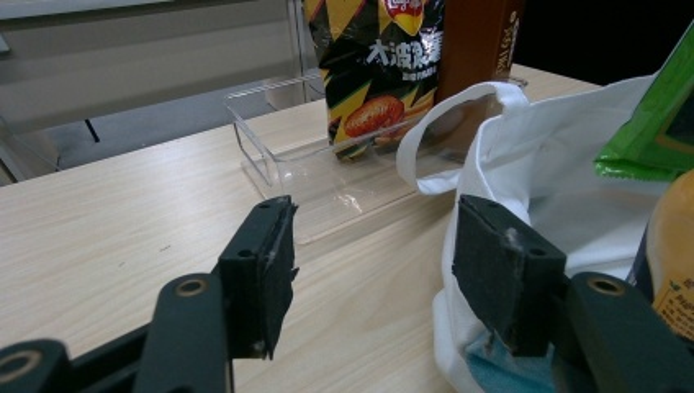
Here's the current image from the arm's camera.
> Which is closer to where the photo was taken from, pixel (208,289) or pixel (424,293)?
pixel (208,289)
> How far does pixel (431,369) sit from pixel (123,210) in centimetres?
30.5 centimetres
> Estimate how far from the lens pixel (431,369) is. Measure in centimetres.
20.4 centimetres
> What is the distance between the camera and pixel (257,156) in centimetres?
40.6 centimetres
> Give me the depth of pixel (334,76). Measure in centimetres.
33.0 centimetres
